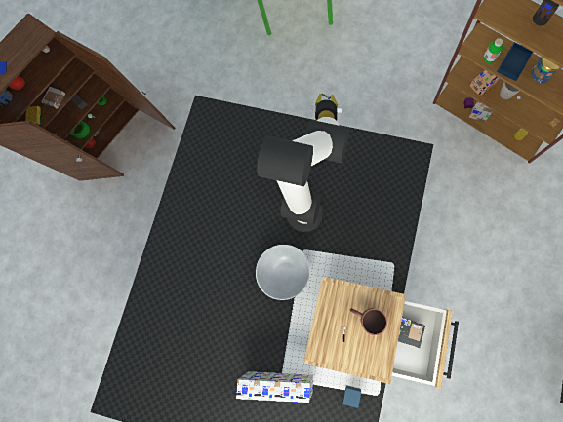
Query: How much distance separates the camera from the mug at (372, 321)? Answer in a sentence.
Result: The camera is 1.20 m from the mug at (372, 321).
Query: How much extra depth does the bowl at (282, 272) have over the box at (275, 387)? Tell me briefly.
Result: 0.21 m behind.
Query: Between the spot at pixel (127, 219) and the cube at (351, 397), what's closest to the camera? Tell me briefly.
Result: The cube at (351, 397), it seems.
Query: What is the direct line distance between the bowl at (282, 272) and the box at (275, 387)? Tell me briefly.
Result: Approximately 0.38 m.
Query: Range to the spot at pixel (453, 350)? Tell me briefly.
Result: About 1.21 m from the camera.
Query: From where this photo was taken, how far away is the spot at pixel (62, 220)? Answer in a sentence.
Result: The spot at pixel (62, 220) sits about 2.58 m away.
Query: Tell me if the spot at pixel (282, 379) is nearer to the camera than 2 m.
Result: yes
